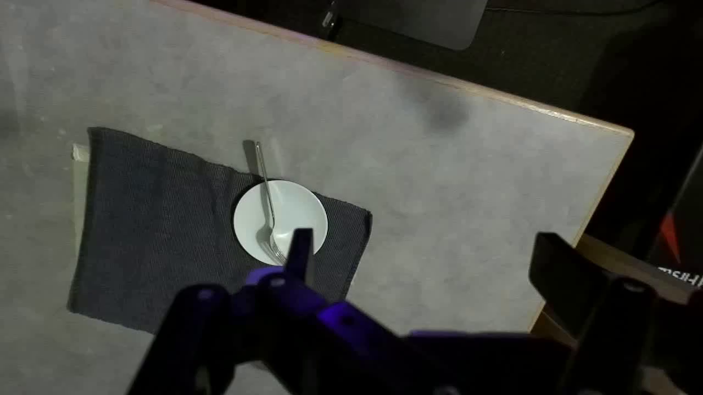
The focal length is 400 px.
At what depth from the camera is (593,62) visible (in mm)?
1312

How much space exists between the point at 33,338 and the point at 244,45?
620mm

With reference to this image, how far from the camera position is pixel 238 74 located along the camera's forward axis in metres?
0.539

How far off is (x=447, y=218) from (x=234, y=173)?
0.332m

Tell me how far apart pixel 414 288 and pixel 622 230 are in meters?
1.197

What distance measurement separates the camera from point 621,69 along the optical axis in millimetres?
1320

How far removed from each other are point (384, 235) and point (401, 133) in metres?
0.166

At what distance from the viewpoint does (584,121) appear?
585 millimetres

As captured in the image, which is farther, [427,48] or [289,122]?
[427,48]

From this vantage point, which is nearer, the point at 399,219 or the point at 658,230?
the point at 399,219

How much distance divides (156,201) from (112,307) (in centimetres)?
21.6

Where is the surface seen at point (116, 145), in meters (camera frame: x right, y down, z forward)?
(-0.333, -0.077, 0.568)

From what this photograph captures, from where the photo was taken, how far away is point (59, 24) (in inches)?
20.09

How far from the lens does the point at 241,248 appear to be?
0.631 meters

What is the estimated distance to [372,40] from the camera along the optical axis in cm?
123.6

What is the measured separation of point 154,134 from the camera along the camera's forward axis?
0.567m

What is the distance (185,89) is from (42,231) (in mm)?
326

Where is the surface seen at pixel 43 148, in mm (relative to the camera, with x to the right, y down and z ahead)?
(-436, -71, 569)

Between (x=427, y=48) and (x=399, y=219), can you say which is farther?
(x=427, y=48)

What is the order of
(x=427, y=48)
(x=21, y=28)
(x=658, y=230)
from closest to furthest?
1. (x=21, y=28)
2. (x=658, y=230)
3. (x=427, y=48)

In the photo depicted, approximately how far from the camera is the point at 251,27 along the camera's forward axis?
1.698 feet

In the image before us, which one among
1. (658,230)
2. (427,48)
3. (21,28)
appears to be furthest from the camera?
(427,48)

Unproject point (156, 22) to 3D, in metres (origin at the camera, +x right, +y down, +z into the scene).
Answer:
(-0.249, -0.225, 0.512)
